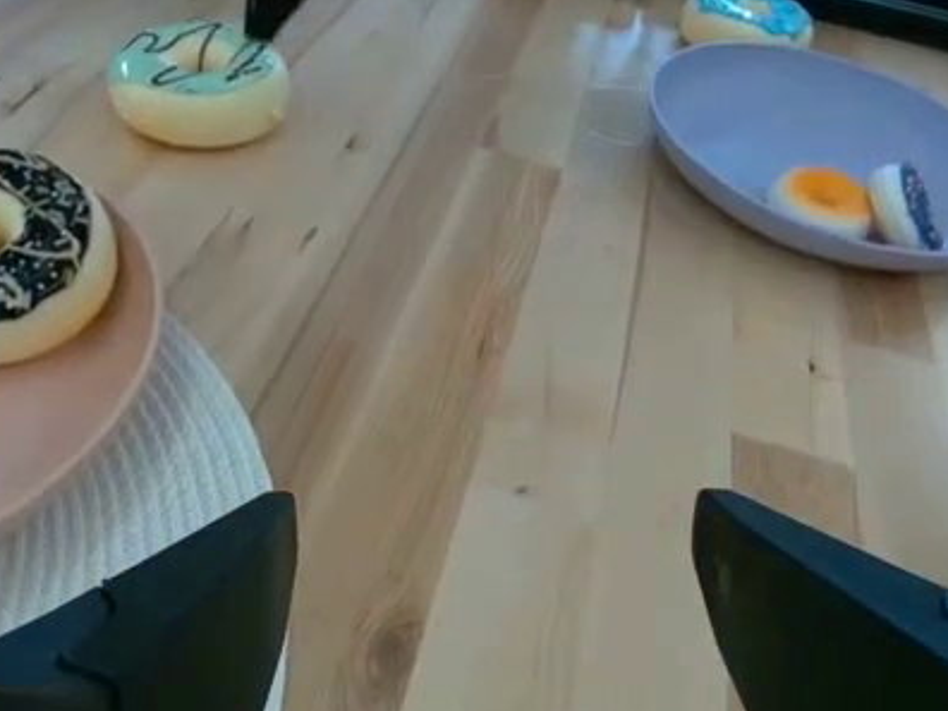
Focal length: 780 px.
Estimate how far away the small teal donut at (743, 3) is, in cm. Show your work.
Real size ≈ 7.9 cm
Edge pixels: (685, 11), (808, 14)
Size in the image = √((808 - 685)² + (14 - 11)²) = 123 px
Depth = focal length × real size / size in the image = 780 × 7.9 / 123 = 50.1 cm
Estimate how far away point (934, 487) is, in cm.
28.1
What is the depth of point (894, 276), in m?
0.36
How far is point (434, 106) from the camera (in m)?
0.41
